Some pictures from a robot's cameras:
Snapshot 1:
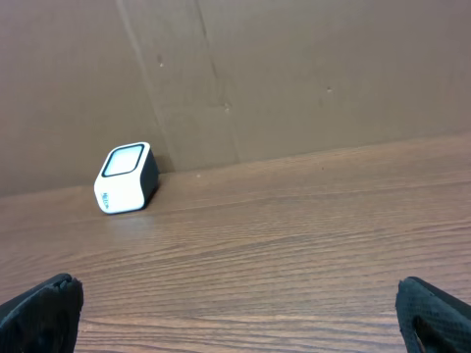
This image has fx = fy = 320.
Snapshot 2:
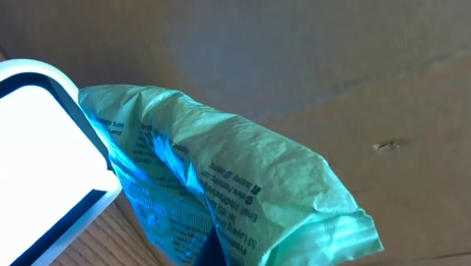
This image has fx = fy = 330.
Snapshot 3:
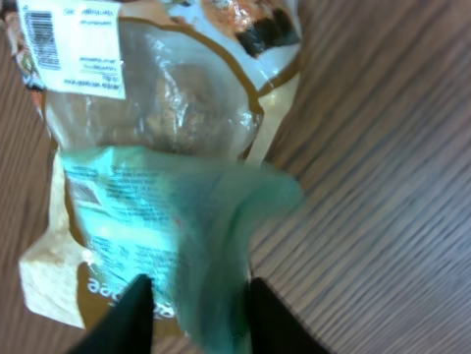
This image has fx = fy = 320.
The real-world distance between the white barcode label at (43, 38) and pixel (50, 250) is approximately 12 centimetres.
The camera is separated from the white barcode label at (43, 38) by 13 centimetres.
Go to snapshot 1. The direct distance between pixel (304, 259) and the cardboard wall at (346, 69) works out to 34 centimetres.
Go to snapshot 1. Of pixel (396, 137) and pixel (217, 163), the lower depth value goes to pixel (396, 137).
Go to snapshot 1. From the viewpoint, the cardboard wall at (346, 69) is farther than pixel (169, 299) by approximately 17 centimetres.
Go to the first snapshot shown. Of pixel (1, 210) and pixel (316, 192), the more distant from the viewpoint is pixel (1, 210).
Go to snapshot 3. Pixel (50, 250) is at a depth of 19 centimetres.
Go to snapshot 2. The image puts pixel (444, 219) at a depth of 20 centimetres.
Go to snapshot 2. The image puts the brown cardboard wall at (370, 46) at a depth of 16 centimetres.
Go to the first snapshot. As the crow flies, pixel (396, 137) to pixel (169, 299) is 47 centimetres.
